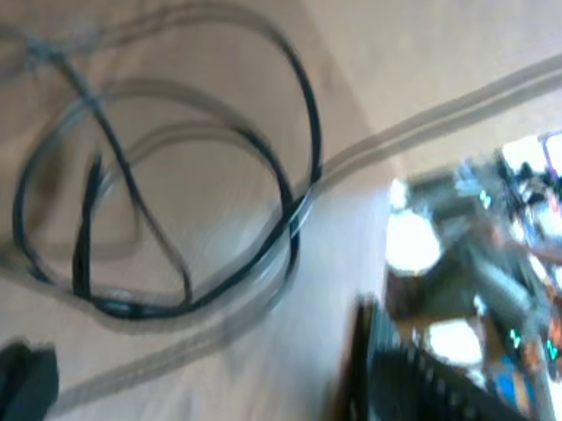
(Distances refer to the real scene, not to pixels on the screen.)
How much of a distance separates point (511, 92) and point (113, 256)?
2.225 feet

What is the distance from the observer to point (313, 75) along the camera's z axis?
28.17 inches

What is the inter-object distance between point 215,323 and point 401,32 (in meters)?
0.560

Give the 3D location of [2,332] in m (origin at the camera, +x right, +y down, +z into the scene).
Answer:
(-0.142, 0.063, 0.226)

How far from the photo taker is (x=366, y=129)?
84.4cm

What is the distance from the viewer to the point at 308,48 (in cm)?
72.8

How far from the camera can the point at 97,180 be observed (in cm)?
30.7

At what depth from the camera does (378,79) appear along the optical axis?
0.788 m

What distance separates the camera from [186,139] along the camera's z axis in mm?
406

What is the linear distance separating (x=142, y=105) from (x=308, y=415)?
31.5 cm

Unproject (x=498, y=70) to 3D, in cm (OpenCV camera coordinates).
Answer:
(31.5, -20.6, 74.0)

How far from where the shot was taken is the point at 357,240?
2.221ft

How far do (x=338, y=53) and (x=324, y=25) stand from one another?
0.164 ft

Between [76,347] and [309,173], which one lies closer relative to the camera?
[76,347]

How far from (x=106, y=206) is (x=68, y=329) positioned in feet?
0.283

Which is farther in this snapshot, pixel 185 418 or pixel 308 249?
pixel 308 249

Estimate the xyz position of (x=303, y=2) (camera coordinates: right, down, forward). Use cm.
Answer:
(3.3, -32.4, 74.1)

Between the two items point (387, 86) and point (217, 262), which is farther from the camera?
point (387, 86)

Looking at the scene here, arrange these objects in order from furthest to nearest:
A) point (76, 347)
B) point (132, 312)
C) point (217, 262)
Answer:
point (217, 262)
point (132, 312)
point (76, 347)

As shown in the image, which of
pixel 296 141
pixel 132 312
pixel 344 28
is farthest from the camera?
pixel 344 28

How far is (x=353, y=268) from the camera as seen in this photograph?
0.635 meters

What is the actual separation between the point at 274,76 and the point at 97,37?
288 mm

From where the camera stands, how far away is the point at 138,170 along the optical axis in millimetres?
345
